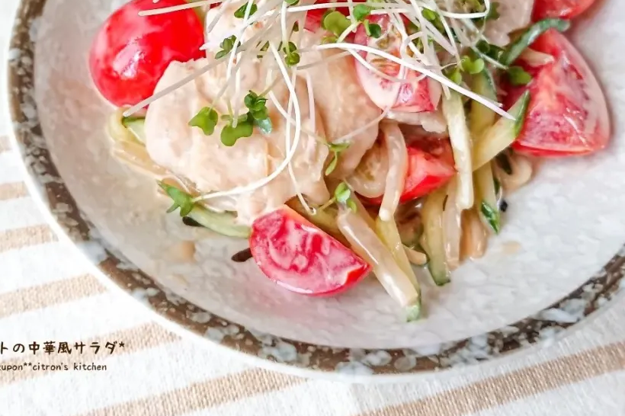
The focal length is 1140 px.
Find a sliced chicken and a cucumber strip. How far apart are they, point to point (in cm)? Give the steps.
Sliced chicken: pixel (245, 153), depth ~ 34.4 cm
Cucumber strip: pixel (459, 145), depth ~ 35.7 cm
Gap in the image plane ~ 6.7 cm
Depth gap = 35.7 - 34.4 = 1.3 cm
Straight-line distance = sqrt(gap in the image plane**2 + depth gap**2) = sqrt(6.7**2 + 1.3**2) = 6.8 cm
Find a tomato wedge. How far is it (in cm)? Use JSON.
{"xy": [560, 103], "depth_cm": 35.7}
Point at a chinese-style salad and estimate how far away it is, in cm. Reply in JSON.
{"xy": [357, 69], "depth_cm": 35.6}
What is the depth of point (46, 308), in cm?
35.3
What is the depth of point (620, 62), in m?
0.376
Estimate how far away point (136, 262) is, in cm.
32.5
